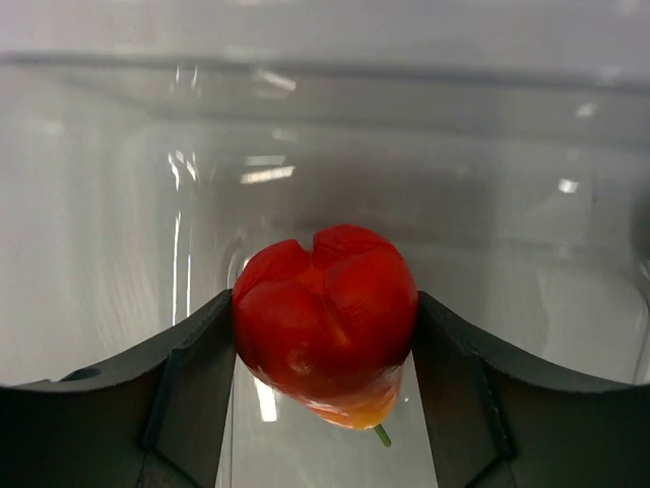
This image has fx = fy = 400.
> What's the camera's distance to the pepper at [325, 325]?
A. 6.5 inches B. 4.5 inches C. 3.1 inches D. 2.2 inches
B
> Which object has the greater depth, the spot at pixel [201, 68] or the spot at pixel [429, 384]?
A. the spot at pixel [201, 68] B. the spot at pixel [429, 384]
A
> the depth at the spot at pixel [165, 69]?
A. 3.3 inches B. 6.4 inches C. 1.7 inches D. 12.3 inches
B
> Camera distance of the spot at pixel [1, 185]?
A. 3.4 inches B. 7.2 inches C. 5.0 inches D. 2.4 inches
B
